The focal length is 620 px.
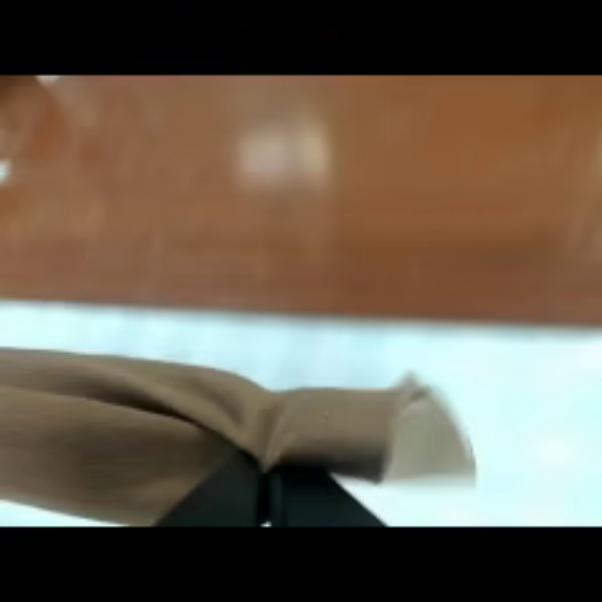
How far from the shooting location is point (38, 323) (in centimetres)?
83.3

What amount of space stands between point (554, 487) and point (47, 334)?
2.064ft

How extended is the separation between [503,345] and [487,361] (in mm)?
25

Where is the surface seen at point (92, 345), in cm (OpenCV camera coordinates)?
(-21.8, 1.4, 79.5)

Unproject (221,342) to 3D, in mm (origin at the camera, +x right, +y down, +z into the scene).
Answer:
(-48, 10, 747)

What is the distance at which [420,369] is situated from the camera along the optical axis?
663 mm

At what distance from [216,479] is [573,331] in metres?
0.58

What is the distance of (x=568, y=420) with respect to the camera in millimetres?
597

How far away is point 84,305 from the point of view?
0.81 metres

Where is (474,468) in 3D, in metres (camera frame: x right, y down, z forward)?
(0.206, 0.131, 0.598)

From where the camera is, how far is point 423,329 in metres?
0.68

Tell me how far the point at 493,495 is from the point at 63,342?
550mm

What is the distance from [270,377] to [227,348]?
7.0 cm

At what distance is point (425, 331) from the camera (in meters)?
0.68

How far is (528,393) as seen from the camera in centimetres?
61.9

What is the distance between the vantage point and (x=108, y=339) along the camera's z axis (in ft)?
2.60

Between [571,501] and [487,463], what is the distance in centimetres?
7.7

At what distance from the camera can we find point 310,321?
0.72 metres
